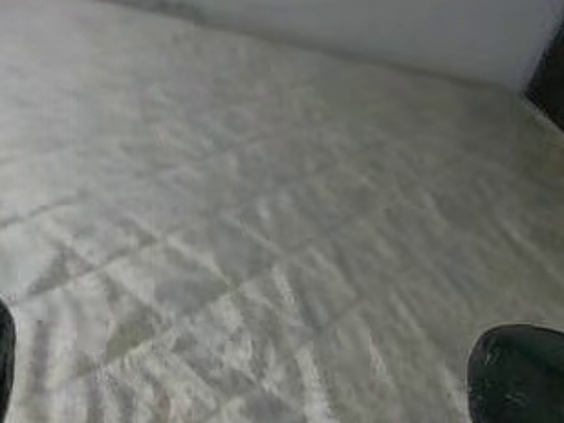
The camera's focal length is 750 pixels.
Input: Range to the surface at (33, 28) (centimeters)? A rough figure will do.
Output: 108 cm
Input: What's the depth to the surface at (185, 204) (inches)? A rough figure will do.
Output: 32 in
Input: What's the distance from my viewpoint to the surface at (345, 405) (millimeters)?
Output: 620 mm
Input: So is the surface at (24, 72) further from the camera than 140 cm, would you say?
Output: nope
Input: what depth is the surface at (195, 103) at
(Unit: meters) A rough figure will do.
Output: 1.04 m
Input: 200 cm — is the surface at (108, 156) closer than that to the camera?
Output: yep
